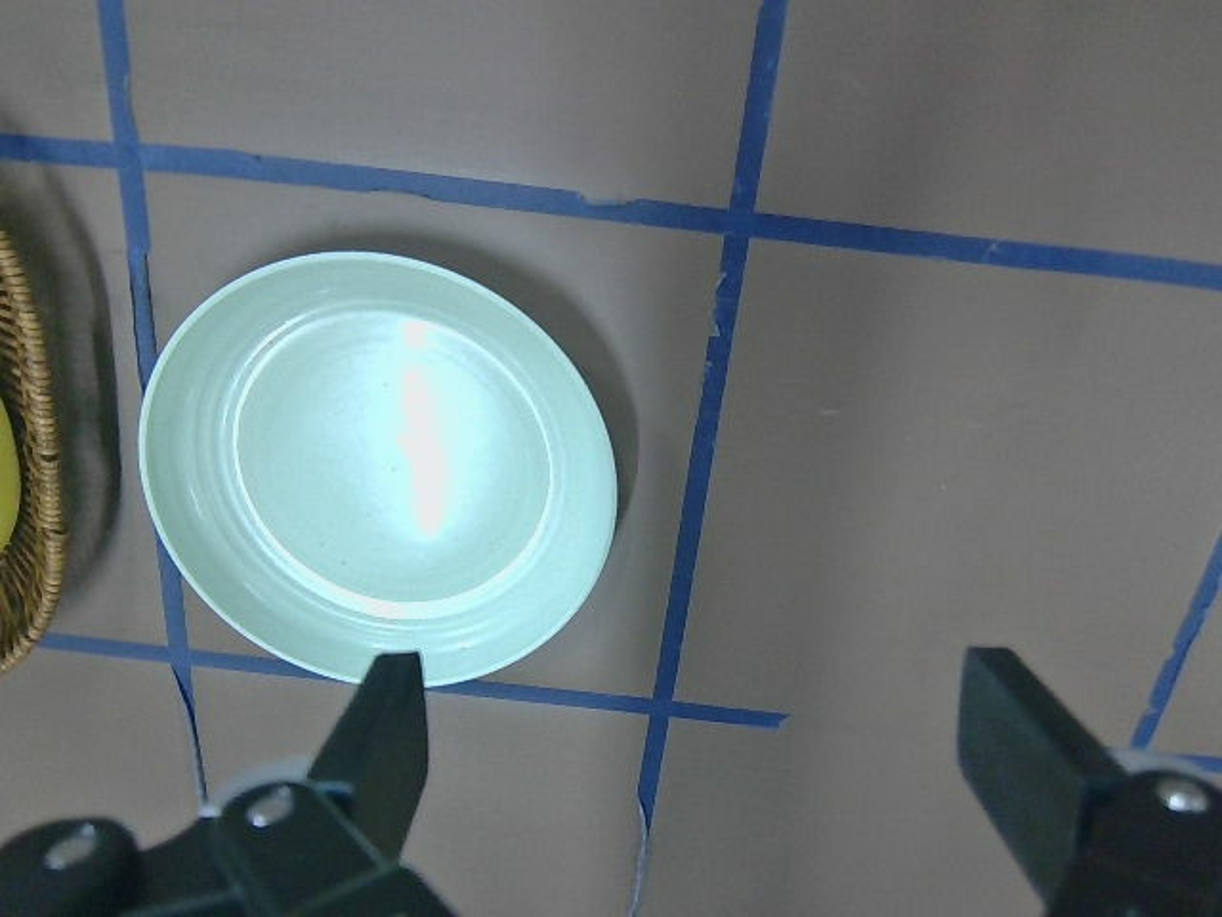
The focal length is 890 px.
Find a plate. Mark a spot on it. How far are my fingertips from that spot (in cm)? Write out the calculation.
Where the fingertips would meet: pixel (689, 672), depth ≈ 15.9 cm
Plate: pixel (379, 469), depth ≈ 38.6 cm
Forward = object depth - fingertip depth = 38.6 - 15.9 = 22.7 cm
Right of the fingertips ≈ -11.8 cm
Down from the fingertips ≈ -3.3 cm
Distance = sqrt(forward^2 + right^2 + down^2) = sqrt(22.7^2 + (-11.8)^2 + (-3.3)^2) = 25.8 cm
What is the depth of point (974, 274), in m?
0.353
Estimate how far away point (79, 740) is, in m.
0.459
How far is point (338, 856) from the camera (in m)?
0.089
